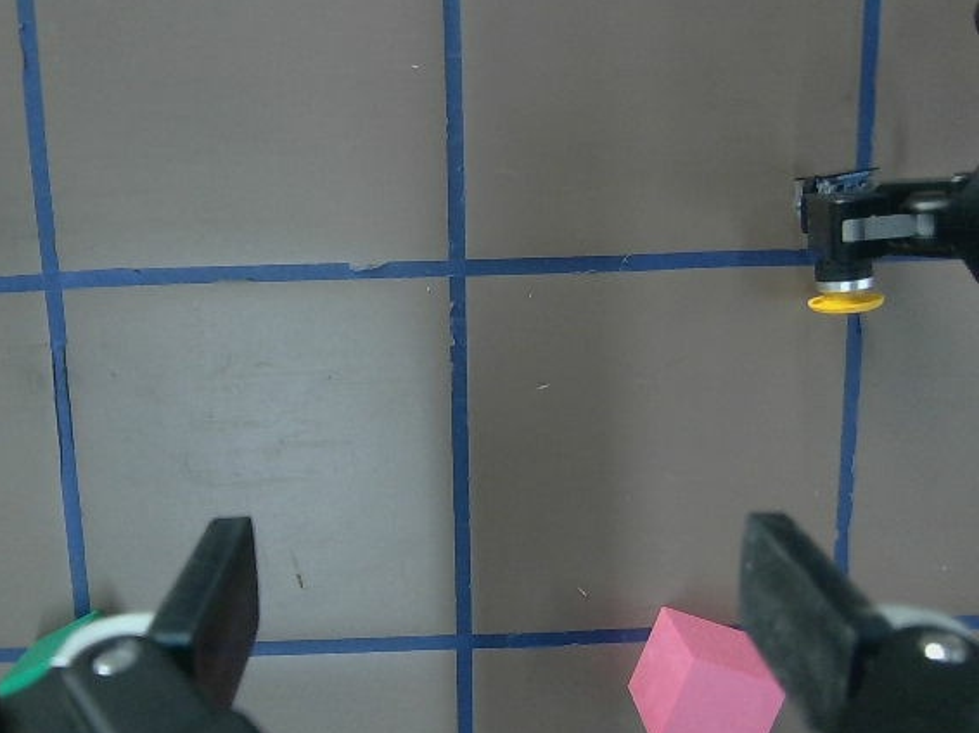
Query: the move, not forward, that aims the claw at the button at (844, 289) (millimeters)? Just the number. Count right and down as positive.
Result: [+204, -5]
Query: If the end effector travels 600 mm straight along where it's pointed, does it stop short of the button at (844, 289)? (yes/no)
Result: no
